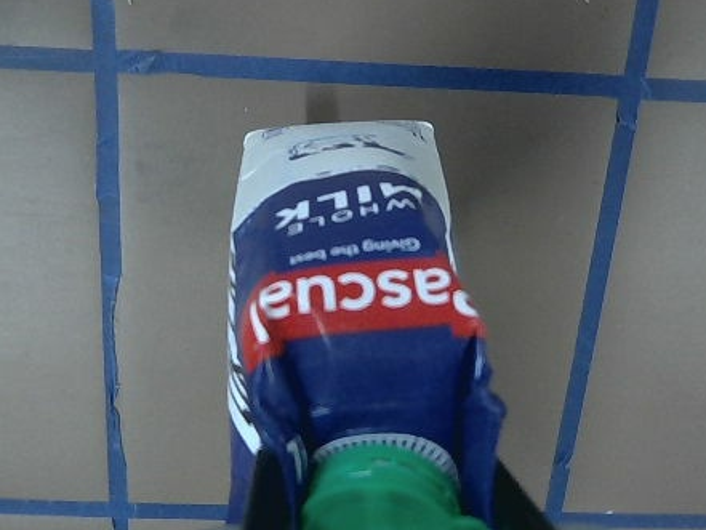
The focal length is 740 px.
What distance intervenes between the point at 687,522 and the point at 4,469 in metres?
0.371

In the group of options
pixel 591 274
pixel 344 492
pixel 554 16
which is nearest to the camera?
pixel 344 492

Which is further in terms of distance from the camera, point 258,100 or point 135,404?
point 135,404

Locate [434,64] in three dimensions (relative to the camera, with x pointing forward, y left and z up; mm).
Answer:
(324, -36, 88)

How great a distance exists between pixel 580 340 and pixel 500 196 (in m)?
0.088

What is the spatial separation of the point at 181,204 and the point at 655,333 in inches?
9.51

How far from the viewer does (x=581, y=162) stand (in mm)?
345

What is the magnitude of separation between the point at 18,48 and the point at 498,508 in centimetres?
27.9

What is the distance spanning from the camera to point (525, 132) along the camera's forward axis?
0.338 m

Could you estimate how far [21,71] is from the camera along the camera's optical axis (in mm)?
314

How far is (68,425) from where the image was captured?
380 mm

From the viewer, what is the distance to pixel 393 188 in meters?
0.178

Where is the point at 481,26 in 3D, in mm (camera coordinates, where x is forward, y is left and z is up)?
(319, -55, 103)

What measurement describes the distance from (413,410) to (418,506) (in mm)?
18

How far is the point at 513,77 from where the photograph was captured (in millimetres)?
328

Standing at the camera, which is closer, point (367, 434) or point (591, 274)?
point (367, 434)

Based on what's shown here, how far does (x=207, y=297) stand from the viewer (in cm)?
35.9

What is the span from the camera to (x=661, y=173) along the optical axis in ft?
1.146

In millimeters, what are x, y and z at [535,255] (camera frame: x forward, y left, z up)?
(361, -87, 5)

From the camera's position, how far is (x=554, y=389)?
15.33 inches

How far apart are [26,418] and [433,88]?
260 millimetres

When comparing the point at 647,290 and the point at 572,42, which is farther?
the point at 647,290

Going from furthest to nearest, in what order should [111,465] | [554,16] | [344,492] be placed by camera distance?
1. [111,465]
2. [554,16]
3. [344,492]
